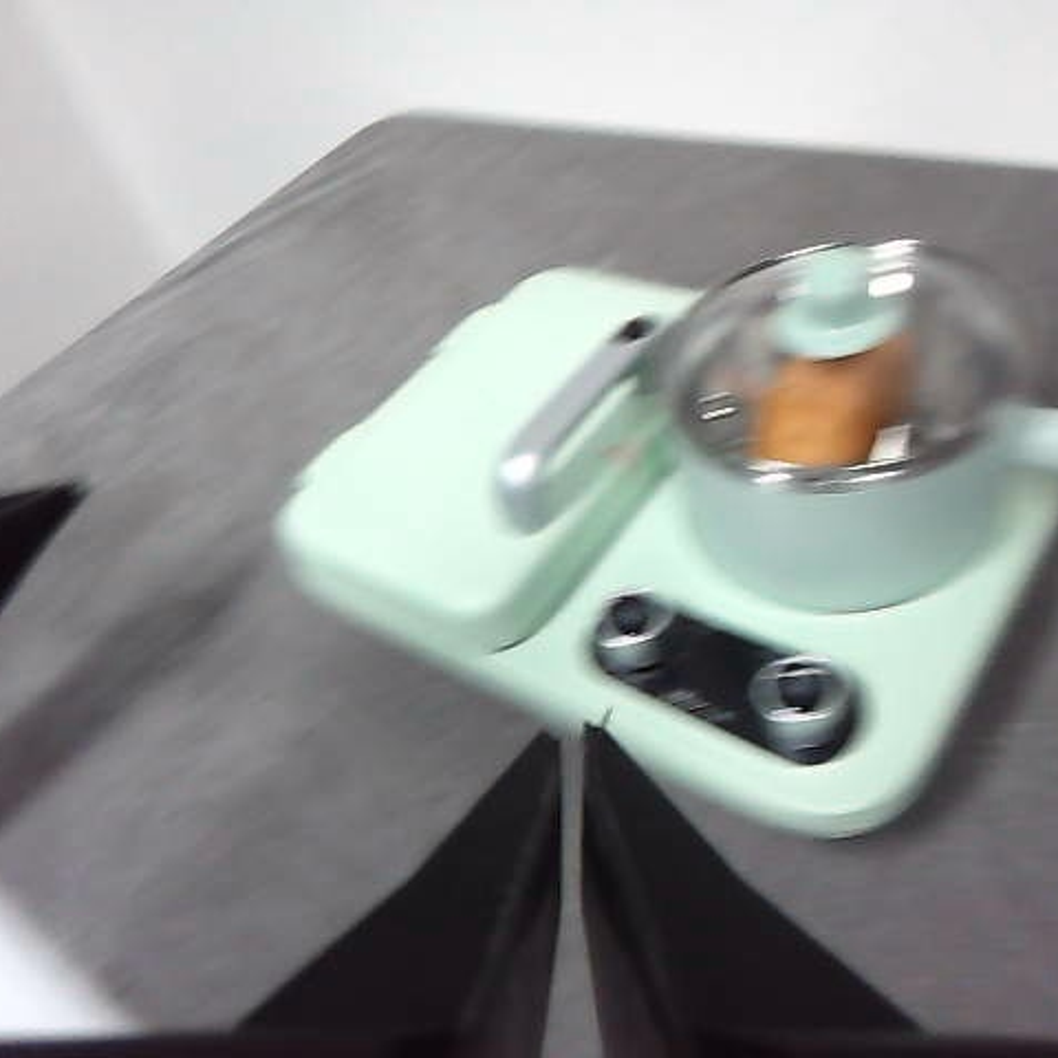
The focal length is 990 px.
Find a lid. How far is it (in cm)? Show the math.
Location: (845, 364)
Edges: (675, 406), (1022, 320)
Apparent span = sqrt((1022 - 675)^2 + (406 - 320)^2) = 357 px
Real span ≈ 14.9 cm
Distance = focal length * real span / apparent span = 990 * 14.9 / 357 = 41.3 cm
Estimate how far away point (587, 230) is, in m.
0.84
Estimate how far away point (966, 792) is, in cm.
43.6
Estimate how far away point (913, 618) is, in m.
0.44
